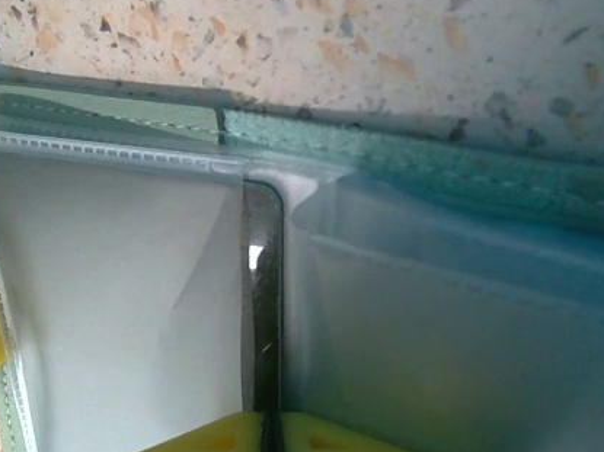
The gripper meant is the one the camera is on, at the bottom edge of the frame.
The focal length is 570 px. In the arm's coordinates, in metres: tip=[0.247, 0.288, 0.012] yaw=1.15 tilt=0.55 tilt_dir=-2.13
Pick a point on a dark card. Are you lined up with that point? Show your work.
Dark card: pixel (264, 295)
Spot straight below the gripper: (282, 425)
Gap right in the image: about 0.000 m
Gap up in the image: about 0.026 m
Image right, in the arm's axes = (cos(yaw), sin(yaw)) = (cos(1.15), sin(1.15)) = (0.408, 0.913)
Image up, in the arm's axes = (-sin(yaw), cos(yaw)) = (-0.913, 0.408)
Move = gap right * image right + gap up * image up = 0.000 * (0.408, 0.913) + 0.026 * (-0.913, 0.408) = (-0.024, 0.011) m
Goal = tip + move = (0.247, 0.288) + (-0.024, 0.011) = (0.223, 0.299) m
Distance to move = sqrt((-0.024)^2 + 0.011^2) = 0.026 m
Lined up (within 0.02 m)? 0.026 >= 0.02, so no
